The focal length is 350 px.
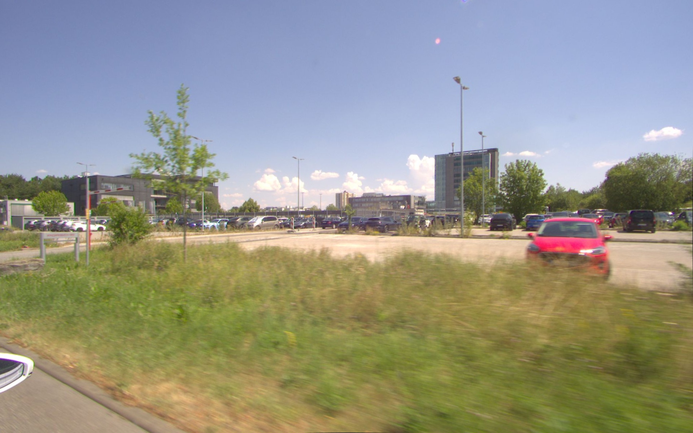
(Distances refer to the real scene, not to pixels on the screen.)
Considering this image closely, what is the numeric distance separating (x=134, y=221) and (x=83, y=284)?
32.7 feet

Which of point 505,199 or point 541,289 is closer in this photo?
point 541,289

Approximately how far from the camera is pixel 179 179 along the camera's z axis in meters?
9.09

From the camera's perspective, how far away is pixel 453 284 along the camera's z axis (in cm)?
630

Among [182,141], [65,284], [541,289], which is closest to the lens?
[541,289]

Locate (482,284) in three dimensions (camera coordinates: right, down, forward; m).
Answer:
(2.43, 1.06, 6.35)

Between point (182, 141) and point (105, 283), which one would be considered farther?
point (182, 141)

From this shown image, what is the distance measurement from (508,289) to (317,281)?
3.36m

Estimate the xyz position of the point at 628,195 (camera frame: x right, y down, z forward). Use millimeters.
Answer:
(35736, -3382, 44935)

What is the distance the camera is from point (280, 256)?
31.0 ft

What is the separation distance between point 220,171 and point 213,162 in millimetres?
1252

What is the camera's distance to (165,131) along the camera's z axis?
8.06 meters

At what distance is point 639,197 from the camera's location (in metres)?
43.5

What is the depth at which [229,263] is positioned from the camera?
973 cm

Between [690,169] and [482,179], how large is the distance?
23.8 meters

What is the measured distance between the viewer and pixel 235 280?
7.00 metres

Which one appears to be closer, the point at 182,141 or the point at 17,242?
the point at 182,141

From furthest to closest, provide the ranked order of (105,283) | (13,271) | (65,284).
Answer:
(13,271)
(65,284)
(105,283)

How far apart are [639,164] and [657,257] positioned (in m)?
42.1

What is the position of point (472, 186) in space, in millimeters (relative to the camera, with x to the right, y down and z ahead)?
(19232, -5493, 54320)

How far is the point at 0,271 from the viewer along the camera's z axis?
964cm

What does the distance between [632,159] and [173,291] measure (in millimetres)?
56388

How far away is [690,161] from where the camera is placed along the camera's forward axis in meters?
42.6
